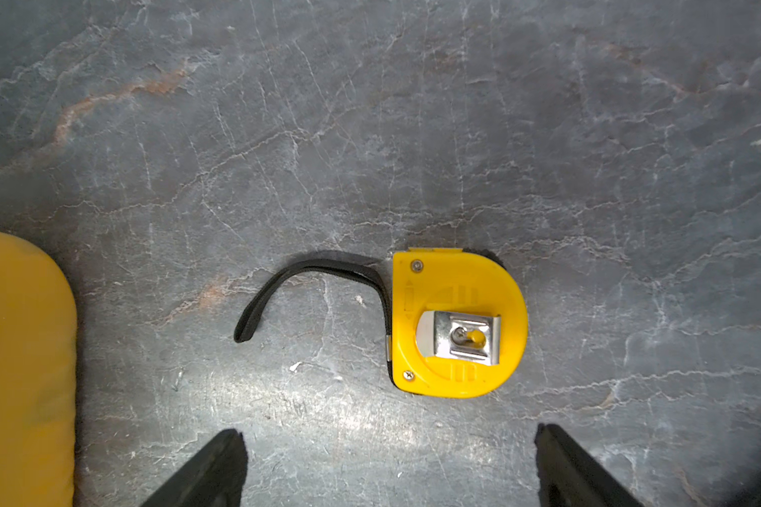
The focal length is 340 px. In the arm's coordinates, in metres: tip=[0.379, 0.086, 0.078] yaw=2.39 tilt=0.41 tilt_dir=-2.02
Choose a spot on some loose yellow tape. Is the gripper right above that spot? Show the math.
Loose yellow tape: pixel (458, 324)
Spot straight below the gripper: (404, 384)
Offset right in the image ≈ 0.022 m
Offset up in the image ≈ 0.026 m
Image right, in the arm's axes = (cos(yaw), sin(yaw)) = (cos(2.39), sin(2.39)) = (-0.731, 0.683)
Image up, in the arm's axes = (-sin(yaw), cos(yaw)) = (-0.683, -0.731)
Move = offset right × image right + offset up × image up = 0.022 × (-0.731, 0.683) + 0.026 × (-0.683, -0.731) = (-0.034, -0.004) m
Target = tip + move = (0.379, 0.086) + (-0.034, -0.004) = (0.345, 0.082) m
Length of the move = √((-0.034)² + (-0.004)²) = 0.034 m
Lined up (within 0.02 m)? 0.034 ≥ 0.02, so no
